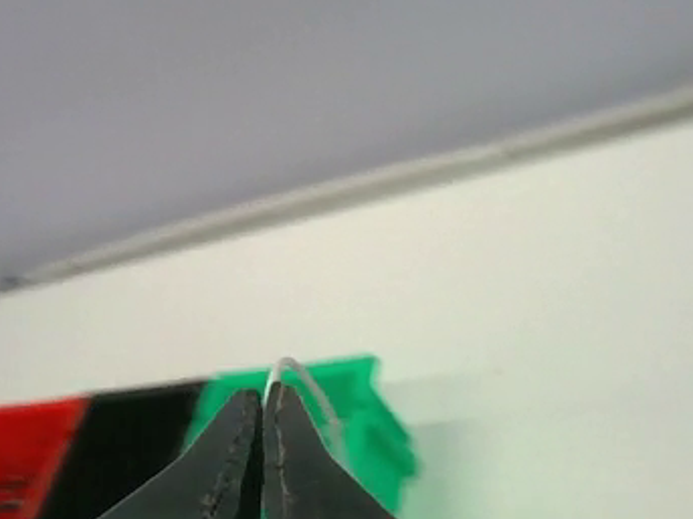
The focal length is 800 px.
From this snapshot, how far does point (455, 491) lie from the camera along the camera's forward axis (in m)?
0.465

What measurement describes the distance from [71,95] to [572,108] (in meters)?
0.442

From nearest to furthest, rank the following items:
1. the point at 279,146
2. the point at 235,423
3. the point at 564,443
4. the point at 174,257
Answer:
the point at 235,423, the point at 564,443, the point at 279,146, the point at 174,257

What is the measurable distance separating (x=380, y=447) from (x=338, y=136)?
1.123 ft

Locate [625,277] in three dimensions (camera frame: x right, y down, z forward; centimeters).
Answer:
(17.4, 1.2, 51.4)

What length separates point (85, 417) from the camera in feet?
1.789

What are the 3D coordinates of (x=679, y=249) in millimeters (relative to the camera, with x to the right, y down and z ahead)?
(206, -6, 509)

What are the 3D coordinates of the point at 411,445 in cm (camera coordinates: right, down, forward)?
(4.0, 11.6, 49.6)

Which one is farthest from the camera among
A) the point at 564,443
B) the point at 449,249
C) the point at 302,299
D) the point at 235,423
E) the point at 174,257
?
the point at 174,257

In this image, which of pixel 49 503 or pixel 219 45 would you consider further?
pixel 219 45

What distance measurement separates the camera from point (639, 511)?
408 millimetres

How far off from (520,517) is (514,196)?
0.261 meters

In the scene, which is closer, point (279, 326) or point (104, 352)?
point (279, 326)

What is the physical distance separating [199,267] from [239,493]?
68.0 centimetres

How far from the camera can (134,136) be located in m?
0.763

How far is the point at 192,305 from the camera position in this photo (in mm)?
723

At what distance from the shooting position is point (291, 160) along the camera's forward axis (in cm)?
74.9

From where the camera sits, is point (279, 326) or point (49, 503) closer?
point (49, 503)

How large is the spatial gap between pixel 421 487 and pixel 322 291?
214 millimetres

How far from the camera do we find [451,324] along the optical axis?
0.557 m

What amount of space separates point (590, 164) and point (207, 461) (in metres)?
0.540

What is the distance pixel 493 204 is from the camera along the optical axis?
2.033 feet

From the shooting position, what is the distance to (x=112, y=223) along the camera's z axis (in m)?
0.873
